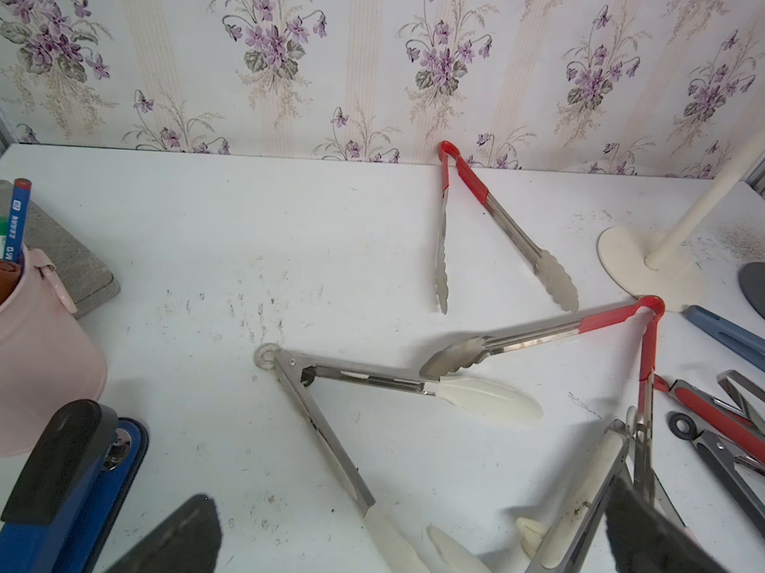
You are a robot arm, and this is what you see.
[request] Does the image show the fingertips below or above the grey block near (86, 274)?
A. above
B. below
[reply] B.
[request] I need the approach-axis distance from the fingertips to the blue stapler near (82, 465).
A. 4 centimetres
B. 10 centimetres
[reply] B.
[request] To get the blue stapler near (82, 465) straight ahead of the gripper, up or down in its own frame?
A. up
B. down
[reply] B.
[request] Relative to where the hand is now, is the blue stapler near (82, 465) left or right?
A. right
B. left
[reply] B.
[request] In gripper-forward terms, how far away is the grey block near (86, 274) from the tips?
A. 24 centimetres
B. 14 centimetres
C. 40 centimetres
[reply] A.
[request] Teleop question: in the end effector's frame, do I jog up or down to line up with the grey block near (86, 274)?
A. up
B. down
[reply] B.
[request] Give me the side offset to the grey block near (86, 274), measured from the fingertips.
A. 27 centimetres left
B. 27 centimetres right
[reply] A.
